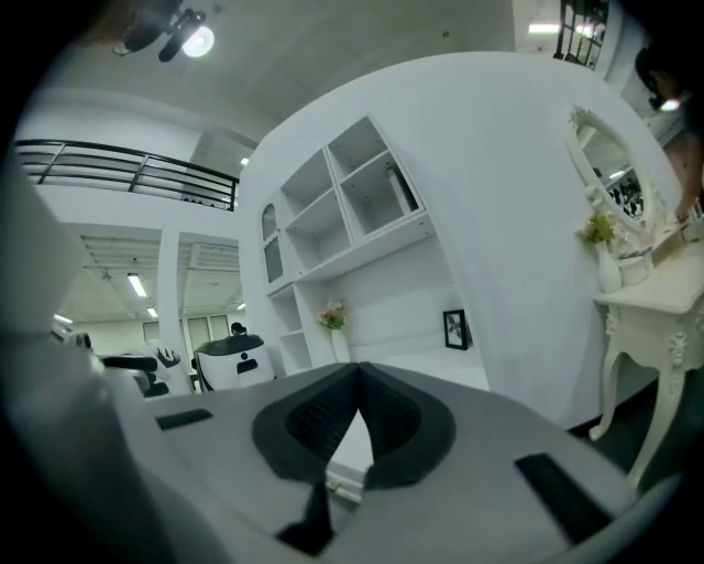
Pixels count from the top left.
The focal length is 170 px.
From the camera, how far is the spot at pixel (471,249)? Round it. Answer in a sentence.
The camera is 61 cm from the spot at pixel (471,249).
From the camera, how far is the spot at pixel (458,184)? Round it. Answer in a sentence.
The camera is 62 cm from the spot at pixel (458,184).
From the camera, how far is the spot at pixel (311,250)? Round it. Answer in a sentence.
The camera is 103 cm from the spot at pixel (311,250).
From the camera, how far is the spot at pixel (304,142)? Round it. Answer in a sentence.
The camera is 124 cm from the spot at pixel (304,142).
